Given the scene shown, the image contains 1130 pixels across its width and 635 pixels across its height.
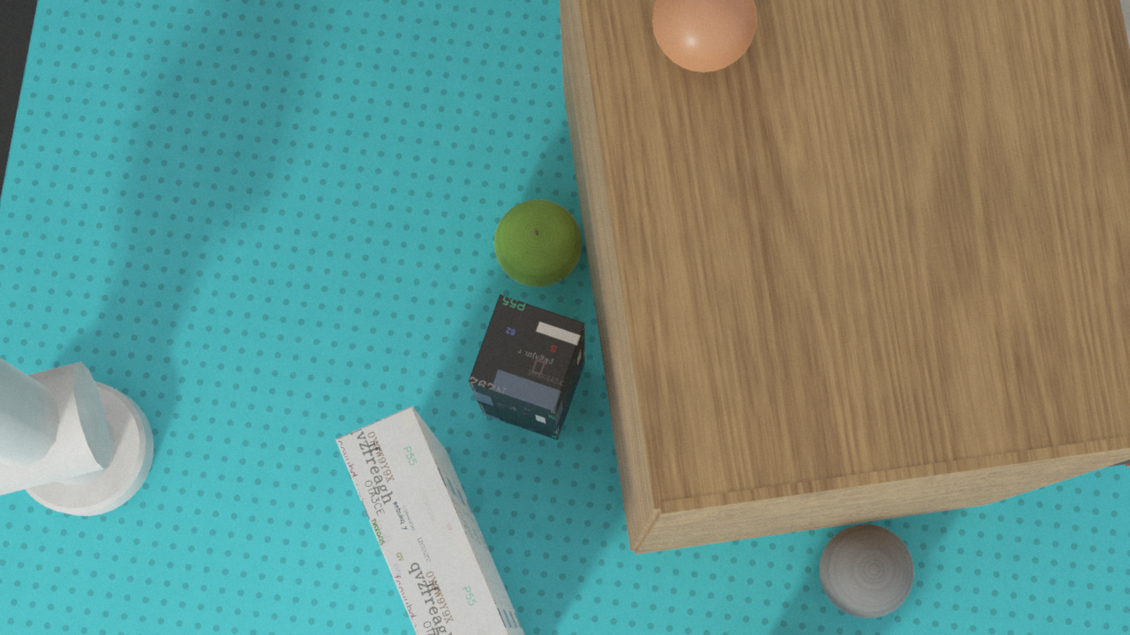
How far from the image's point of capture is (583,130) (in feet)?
3.83

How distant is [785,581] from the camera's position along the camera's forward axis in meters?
1.42

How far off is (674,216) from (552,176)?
524 millimetres

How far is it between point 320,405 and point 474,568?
1.168ft

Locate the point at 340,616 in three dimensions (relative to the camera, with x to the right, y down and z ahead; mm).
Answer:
(-182, 242, 1417)

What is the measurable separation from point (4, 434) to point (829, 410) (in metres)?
0.57

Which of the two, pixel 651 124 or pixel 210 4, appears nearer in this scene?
pixel 651 124

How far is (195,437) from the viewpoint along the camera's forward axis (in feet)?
4.74

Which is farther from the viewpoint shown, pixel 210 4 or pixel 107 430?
pixel 210 4

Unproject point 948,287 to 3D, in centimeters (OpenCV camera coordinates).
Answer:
(20.9, -1.6, 95.6)

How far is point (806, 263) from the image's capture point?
959 mm

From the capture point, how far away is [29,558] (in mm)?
1428

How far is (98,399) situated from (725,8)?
63.5cm

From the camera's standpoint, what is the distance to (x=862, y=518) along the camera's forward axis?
134.3 centimetres

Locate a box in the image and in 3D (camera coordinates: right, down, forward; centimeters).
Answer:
(529, 367), at (-2.6, 3.6, 125.5)

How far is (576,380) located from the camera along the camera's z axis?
4.603ft

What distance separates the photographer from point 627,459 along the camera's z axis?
1.22 metres

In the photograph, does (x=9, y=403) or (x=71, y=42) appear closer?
(x=9, y=403)
